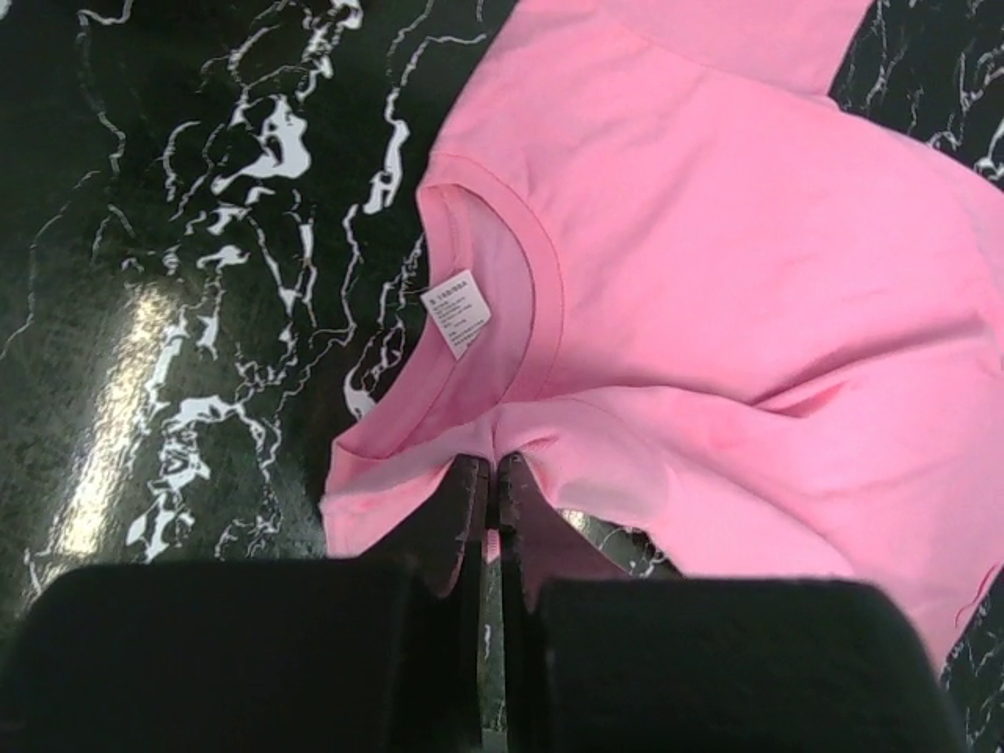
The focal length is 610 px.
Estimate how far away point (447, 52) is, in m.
0.327
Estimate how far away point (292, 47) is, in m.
0.302
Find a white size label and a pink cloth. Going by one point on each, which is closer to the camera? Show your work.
White size label: pixel (458, 309), depth ≈ 34.2 cm
Pink cloth: pixel (738, 353), depth ≈ 41.4 cm
Comparison: 34.2 < 41.4
Closer: white size label
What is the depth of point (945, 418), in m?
0.490
